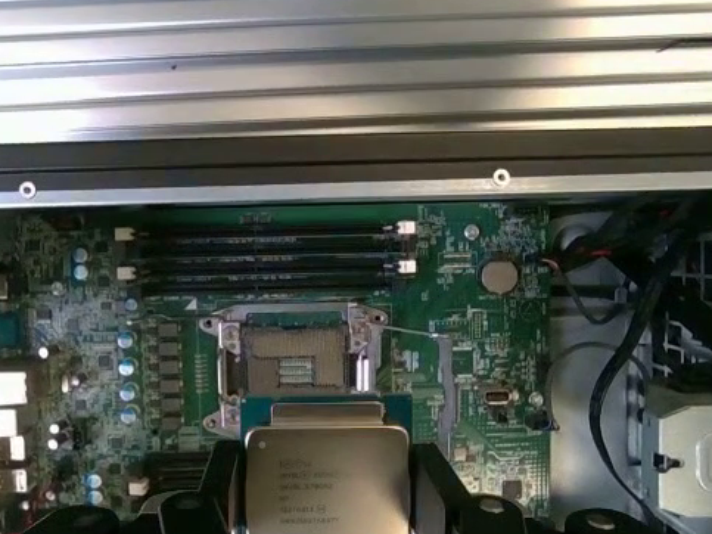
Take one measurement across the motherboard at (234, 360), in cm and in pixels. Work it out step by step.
Physical size ~ 28.5 cm
Edges: (31, 362), (547, 358)
Size in the image = sqrt((547 - 31)**2 + (362 - 358)**2) = 516 px
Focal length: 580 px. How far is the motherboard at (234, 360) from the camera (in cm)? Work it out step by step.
Distance = focal length * physical size / size in the image = 580 * 28.5 / 516 = 32.0 cm
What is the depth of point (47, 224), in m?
0.320
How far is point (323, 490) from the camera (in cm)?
13.4
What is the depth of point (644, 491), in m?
0.255
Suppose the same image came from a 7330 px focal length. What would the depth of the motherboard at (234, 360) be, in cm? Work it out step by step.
Distance = focal length * physical size / size in the image = 7330 * 28.5 / 516 = 404.9 cm
